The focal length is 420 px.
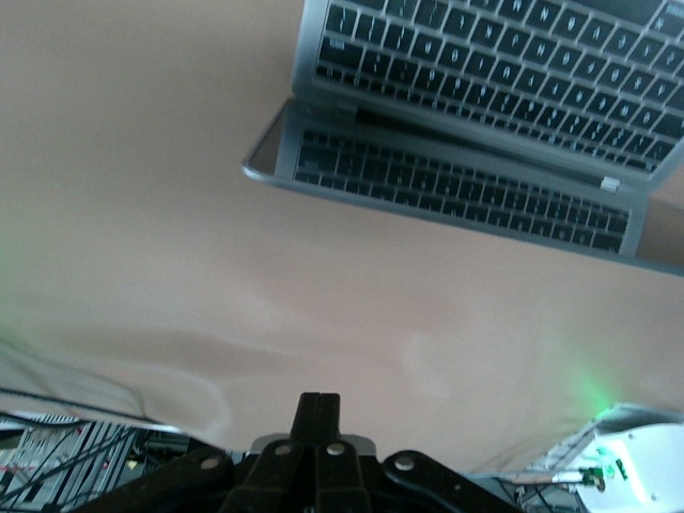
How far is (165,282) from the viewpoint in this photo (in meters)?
0.407

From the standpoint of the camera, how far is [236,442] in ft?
2.042

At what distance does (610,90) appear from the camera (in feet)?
0.933

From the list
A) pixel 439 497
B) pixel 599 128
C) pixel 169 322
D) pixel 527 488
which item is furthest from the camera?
pixel 527 488

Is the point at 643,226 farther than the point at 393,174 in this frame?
Yes

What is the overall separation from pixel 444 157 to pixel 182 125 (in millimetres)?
195

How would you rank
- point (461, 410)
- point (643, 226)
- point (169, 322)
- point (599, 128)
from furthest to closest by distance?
point (461, 410) → point (169, 322) → point (643, 226) → point (599, 128)

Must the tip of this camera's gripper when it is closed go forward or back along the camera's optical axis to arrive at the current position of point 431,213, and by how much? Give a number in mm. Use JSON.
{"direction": "forward", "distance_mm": 121}

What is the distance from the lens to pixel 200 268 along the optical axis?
395 mm

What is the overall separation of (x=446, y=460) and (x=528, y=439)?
133 mm

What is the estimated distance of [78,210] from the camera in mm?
352

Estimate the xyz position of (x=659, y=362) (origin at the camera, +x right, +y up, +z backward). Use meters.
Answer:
(0.384, -0.124, -0.500)

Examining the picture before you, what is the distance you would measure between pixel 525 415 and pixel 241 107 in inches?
21.26

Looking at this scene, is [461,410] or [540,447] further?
[540,447]

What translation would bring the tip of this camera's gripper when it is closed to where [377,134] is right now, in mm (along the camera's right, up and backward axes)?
(34, 155, -137)

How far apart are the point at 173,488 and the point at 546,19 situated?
0.307 m

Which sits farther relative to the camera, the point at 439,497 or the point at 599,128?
the point at 599,128

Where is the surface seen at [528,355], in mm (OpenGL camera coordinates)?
(216, -111, -487)

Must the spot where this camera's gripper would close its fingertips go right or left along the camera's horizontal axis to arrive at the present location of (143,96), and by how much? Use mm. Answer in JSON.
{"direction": "left", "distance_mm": 132}

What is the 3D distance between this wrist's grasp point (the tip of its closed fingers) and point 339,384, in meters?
0.370

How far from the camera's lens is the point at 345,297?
421mm

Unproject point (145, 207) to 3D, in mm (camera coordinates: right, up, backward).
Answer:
(-169, 45, -350)

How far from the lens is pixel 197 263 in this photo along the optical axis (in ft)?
1.281

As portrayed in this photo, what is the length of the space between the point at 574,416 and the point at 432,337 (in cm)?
29.1

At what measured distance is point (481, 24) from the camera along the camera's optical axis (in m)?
0.257

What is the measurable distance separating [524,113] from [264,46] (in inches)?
7.32

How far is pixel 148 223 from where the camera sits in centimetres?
36.1
